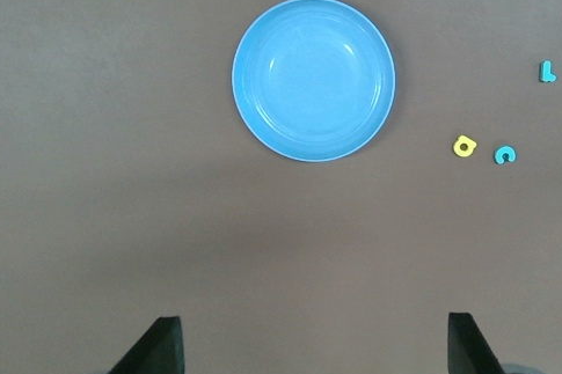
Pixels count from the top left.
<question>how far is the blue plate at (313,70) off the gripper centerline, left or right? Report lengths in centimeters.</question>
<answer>Left by 3.2 cm.</answer>
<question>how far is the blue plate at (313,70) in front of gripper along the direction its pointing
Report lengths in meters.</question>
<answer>0.406 m.</answer>
